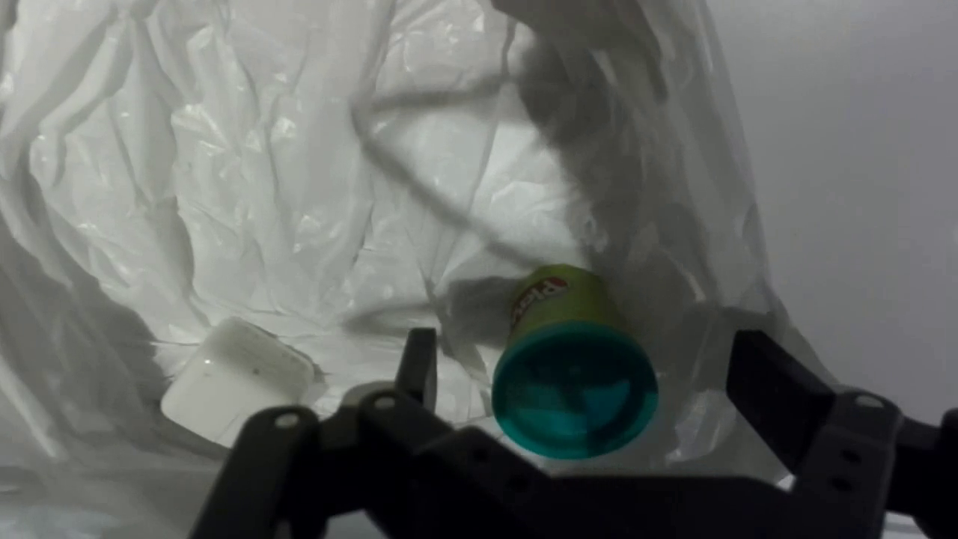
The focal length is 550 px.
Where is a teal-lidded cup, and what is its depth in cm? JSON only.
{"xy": [574, 367], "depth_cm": 17.4}
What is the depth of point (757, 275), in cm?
20.7
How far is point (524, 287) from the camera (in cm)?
21.0
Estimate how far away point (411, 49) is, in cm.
17.6
